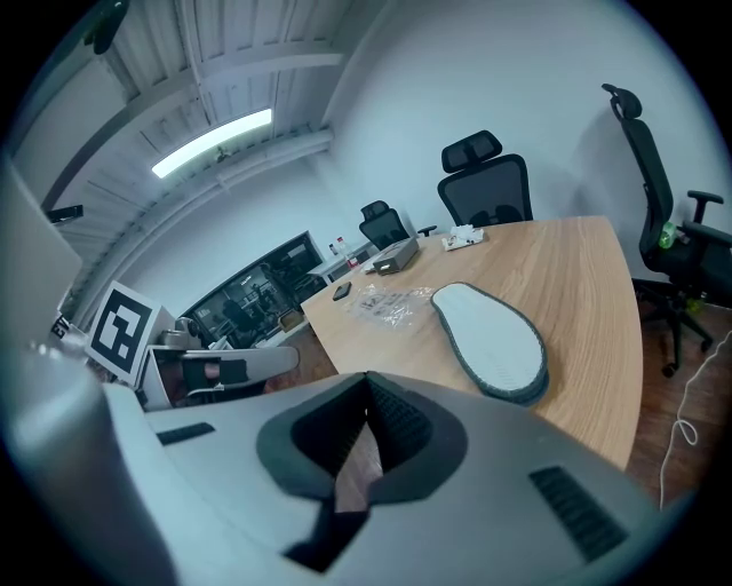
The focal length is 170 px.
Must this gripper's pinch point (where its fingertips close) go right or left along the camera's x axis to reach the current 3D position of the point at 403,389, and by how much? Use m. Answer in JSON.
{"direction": "right", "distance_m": 0.026}

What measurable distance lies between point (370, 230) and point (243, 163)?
1.948 metres

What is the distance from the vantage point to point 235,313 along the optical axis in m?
2.519

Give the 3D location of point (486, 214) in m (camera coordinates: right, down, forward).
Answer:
(0.698, -0.443, 0.833)

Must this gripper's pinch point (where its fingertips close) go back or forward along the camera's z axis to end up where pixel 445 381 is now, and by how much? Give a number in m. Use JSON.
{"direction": "forward", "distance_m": 0.108}

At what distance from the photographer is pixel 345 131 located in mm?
1855

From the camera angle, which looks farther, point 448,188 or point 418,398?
point 448,188

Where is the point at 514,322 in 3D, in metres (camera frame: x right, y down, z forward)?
(0.199, 0.042, 0.188)

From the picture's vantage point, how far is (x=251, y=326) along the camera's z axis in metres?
2.675

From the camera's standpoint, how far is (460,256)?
526 millimetres

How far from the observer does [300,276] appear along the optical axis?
2.960 m

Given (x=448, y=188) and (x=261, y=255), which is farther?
(x=261, y=255)

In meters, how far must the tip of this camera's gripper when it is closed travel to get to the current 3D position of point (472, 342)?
0.183

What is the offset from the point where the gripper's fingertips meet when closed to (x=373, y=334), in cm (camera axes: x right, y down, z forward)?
(2.5, 5.1, 29.6)

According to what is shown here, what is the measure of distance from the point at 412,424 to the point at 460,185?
3.881 ft

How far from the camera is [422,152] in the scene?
4.406 ft

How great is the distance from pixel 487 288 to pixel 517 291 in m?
0.065

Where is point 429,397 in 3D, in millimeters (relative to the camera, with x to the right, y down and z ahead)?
(30, 51, 72)

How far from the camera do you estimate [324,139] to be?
81.22 inches

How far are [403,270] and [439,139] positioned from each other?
4.609ft

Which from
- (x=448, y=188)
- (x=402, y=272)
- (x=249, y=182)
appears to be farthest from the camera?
(x=249, y=182)

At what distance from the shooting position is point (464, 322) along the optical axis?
245mm

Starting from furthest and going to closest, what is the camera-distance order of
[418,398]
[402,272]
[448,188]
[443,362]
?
1. [448,188]
2. [402,272]
3. [443,362]
4. [418,398]

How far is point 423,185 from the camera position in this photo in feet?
5.155

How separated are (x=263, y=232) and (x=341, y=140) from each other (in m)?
1.863

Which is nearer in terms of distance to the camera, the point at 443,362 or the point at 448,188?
the point at 443,362

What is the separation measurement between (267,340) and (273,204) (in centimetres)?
235.0
